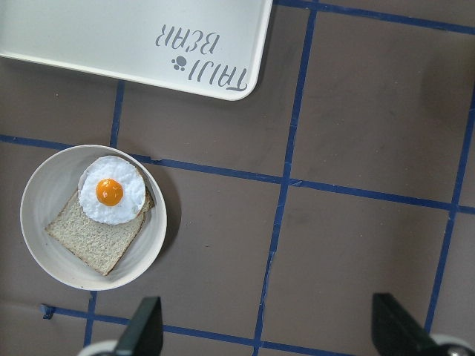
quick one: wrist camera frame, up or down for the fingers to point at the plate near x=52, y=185 Up
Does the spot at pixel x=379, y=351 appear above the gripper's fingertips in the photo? No
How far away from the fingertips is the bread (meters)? About 0.377 meters
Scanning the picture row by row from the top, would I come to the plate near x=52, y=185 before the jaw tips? Yes
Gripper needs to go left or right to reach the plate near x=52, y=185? Left
